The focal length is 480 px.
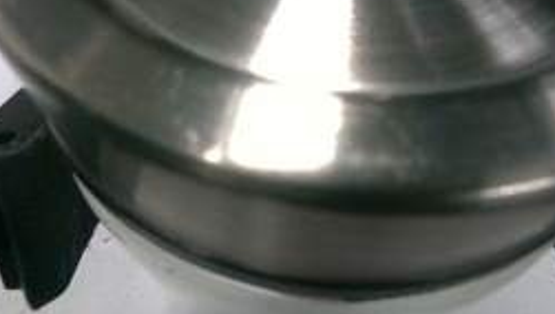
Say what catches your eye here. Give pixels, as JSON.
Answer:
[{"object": "lid", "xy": [339, 80]}]

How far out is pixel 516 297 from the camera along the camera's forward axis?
0.17 meters

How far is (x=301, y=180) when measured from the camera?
53 millimetres

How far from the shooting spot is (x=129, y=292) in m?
0.16

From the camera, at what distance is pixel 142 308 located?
0.16m

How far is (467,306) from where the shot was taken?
0.550ft

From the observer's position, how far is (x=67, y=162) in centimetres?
8.2

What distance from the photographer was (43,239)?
79 millimetres

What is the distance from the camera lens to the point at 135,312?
161mm
